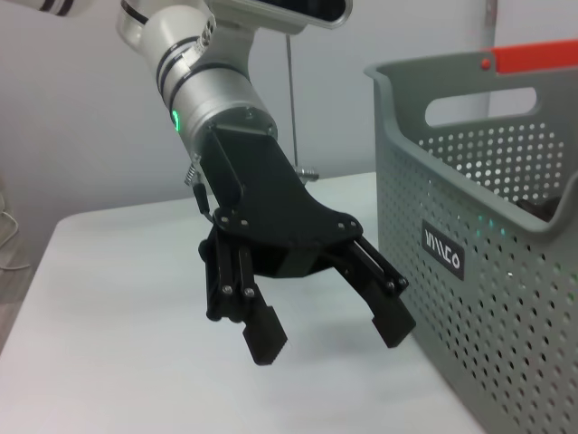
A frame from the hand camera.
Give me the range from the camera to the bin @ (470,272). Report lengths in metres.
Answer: Approx. 0.302 metres
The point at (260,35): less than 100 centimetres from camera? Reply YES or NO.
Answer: YES
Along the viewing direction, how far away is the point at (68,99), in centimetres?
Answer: Approx. 70.0 centimetres
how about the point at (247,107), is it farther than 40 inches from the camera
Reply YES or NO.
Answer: NO
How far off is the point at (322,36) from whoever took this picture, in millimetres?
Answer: Approx. 687 millimetres
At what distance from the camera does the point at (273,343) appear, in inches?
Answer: Approx. 10.2 inches
